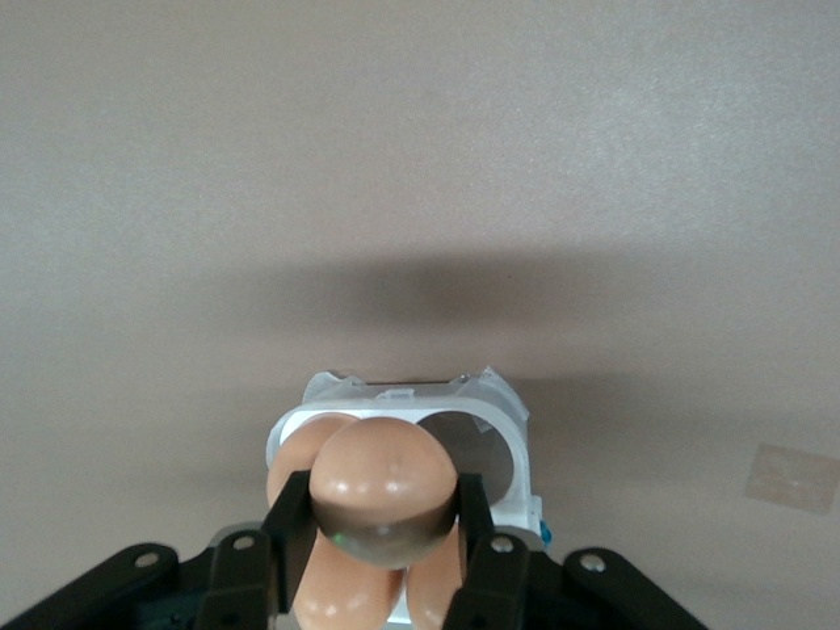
Side to side, the width of the egg @ (383, 478) is about 39 mm.
The estimated depth of the egg @ (383, 478) from the camera is 130 mm.
